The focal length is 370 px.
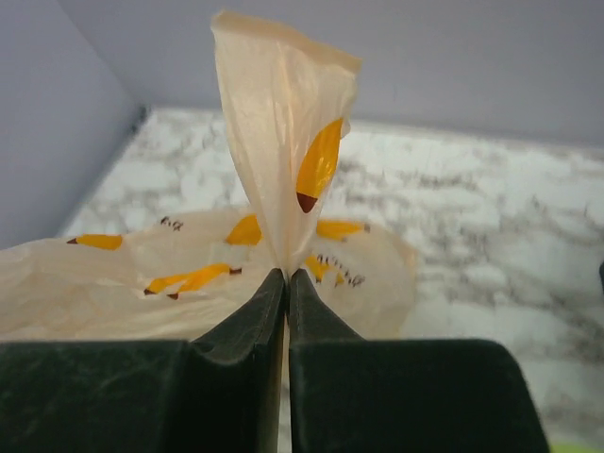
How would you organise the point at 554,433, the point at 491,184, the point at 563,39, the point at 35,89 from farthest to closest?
the point at 35,89
the point at 491,184
the point at 563,39
the point at 554,433

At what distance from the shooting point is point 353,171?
0.515m

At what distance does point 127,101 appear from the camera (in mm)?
718

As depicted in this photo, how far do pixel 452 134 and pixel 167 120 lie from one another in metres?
0.490

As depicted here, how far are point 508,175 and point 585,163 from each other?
0.287 ft

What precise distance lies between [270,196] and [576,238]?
0.401m

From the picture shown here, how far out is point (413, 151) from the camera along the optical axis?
0.509 meters

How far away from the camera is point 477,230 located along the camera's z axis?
16.85 inches

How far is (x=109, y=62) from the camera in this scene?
658mm

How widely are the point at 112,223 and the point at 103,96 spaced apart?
261mm

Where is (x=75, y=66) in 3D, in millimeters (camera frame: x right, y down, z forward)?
(-383, -272, 614)

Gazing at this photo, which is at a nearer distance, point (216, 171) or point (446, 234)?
point (446, 234)

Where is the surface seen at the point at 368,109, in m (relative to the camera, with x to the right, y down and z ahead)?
(0.093, -0.173, 0.536)

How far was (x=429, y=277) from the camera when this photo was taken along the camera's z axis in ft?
1.353

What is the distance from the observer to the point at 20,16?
53.2cm

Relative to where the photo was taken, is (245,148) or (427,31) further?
(427,31)

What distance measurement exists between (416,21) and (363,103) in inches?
5.49

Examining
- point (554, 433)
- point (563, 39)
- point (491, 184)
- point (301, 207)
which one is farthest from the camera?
point (491, 184)

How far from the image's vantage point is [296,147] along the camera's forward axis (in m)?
0.146

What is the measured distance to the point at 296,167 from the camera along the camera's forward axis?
5.70 inches

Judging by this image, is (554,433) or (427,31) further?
(427,31)

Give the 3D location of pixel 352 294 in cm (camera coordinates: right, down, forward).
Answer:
(4.8, 6.6, 37.2)
